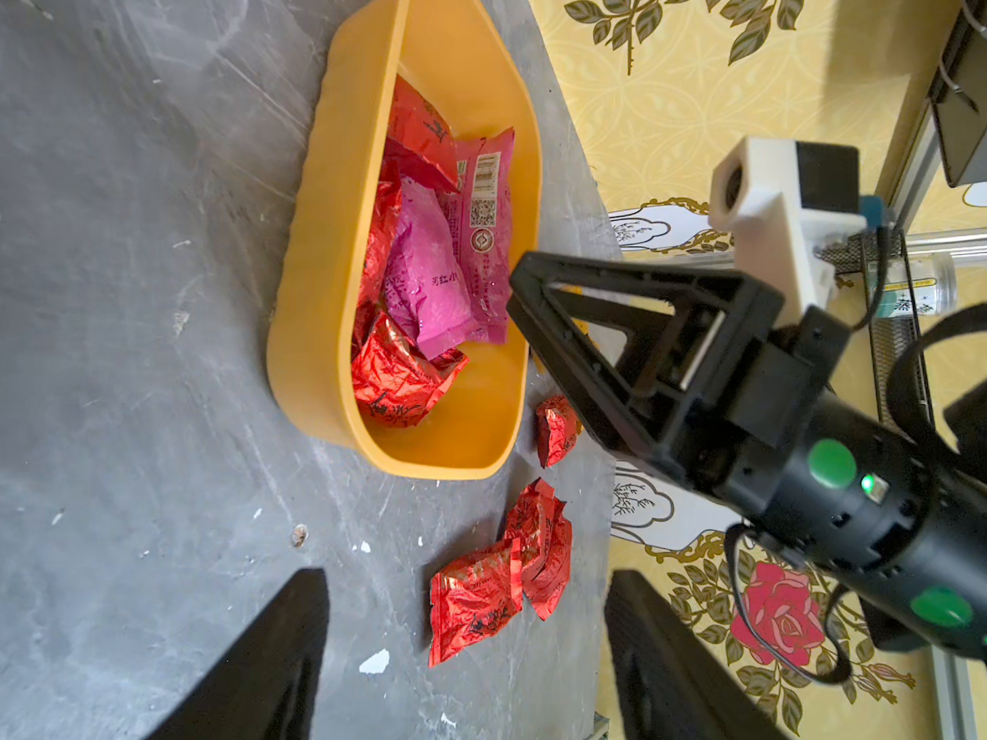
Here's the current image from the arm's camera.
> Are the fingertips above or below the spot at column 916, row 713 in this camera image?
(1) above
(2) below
1
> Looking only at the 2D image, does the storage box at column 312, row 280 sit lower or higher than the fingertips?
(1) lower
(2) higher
2
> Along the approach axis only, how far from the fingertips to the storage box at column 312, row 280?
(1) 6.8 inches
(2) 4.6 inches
2
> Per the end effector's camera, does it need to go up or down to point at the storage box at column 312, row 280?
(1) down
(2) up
2
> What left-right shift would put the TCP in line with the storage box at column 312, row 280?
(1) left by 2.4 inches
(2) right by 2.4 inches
1
